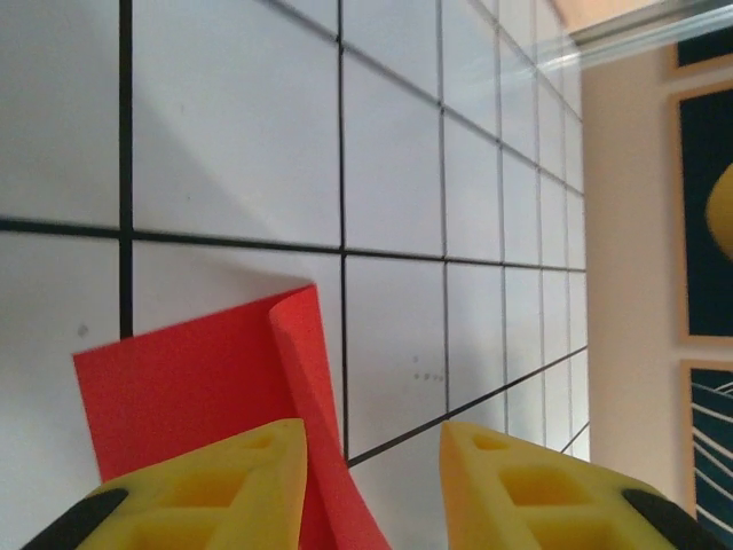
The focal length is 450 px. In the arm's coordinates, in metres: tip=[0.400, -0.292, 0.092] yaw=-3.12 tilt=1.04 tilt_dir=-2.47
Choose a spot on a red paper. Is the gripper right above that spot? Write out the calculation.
Red paper: pixel (166, 392)
Spot straight below the gripper: (161, 398)
Error right in the picture ≈ 0.001 m
Error up in the picture ≈ 0.002 m
Picture right, in the arm's axes = (cos(yaw), sin(yaw)) = (cos(-3.12), sin(-3.12)) = (-1.000, -0.022)
Picture up, in the arm's axes = (-sin(yaw), cos(yaw)) = (0.022, -1.000)
Move = error right · picture right + error up · picture up = 0.001 · (-1.000, -0.022) + 0.002 · (0.022, -1.000) = (-0.001, -0.002) m
Target = tip + move = (0.400, -0.292) + (-0.001, -0.002) = (0.399, -0.294) m
Length of the move = √((-0.001)² + (-0.002)²) = 0.002 m
Lined up (within 0.02 m)? 0.002 < 0.02, so yes
